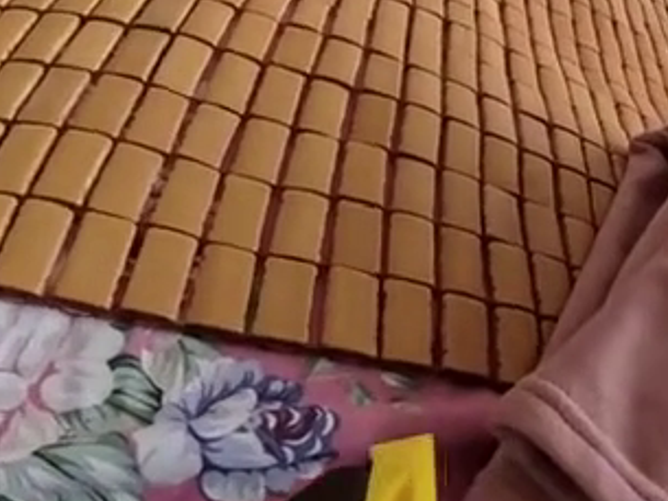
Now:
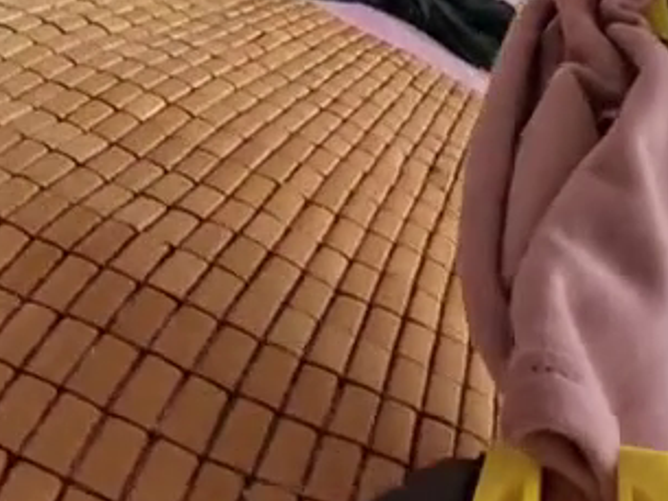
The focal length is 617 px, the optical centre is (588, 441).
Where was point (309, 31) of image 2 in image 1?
out of view
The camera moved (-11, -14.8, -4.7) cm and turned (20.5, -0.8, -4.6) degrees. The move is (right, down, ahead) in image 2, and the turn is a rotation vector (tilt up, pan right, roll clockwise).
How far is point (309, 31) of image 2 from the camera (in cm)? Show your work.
Same point in image 1: out of view, so can't triangulate
Depth ≈ 61.5 cm
